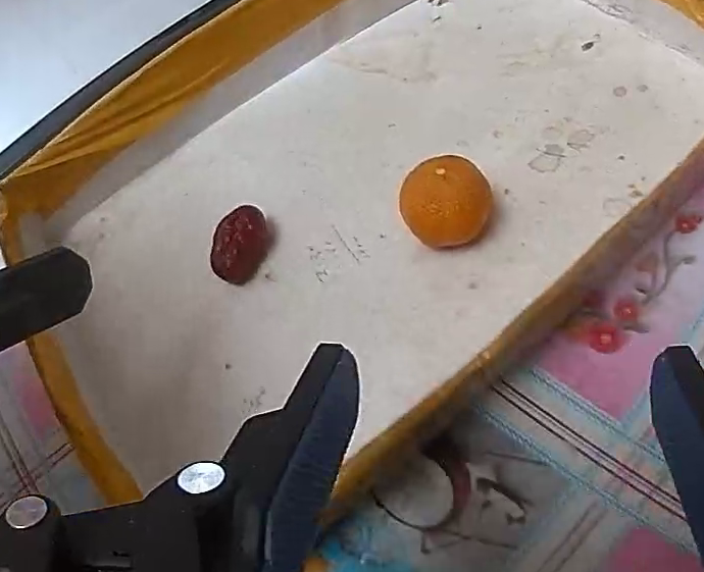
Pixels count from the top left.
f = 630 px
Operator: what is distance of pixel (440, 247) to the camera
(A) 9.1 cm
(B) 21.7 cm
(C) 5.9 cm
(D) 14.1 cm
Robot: B
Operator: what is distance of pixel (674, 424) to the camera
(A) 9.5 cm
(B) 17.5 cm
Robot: A
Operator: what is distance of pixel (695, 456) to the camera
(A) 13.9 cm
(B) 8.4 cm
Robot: B
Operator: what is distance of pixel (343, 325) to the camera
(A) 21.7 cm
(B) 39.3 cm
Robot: A
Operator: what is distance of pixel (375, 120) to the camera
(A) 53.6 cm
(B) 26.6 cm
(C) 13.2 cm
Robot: B
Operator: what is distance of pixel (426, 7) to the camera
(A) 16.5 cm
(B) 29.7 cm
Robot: B
